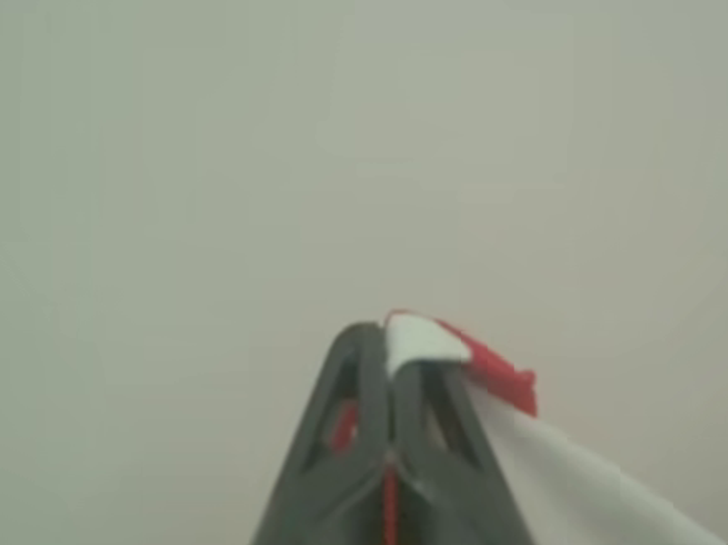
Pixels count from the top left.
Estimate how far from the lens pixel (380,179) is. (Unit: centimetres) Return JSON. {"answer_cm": 26.1}
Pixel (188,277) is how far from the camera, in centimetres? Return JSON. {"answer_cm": 23.9}
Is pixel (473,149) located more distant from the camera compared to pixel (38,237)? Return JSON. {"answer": true}
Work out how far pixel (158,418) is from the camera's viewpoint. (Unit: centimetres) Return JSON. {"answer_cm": 24.1}
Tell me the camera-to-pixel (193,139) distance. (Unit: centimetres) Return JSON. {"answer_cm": 23.4}
